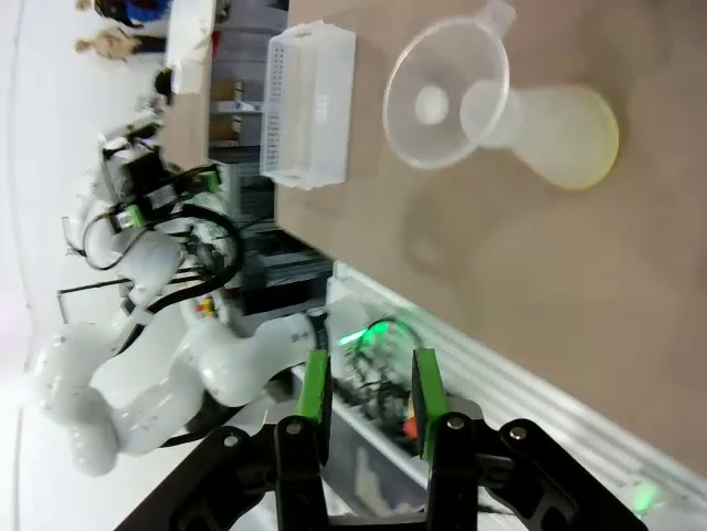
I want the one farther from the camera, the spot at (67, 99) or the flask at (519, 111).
the spot at (67, 99)
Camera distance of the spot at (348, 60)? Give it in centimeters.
61.3 cm
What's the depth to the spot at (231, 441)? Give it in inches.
3.7 in
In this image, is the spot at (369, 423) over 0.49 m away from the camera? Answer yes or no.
yes
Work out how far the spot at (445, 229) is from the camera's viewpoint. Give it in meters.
0.522 m
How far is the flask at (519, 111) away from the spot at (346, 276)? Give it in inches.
29.7 in
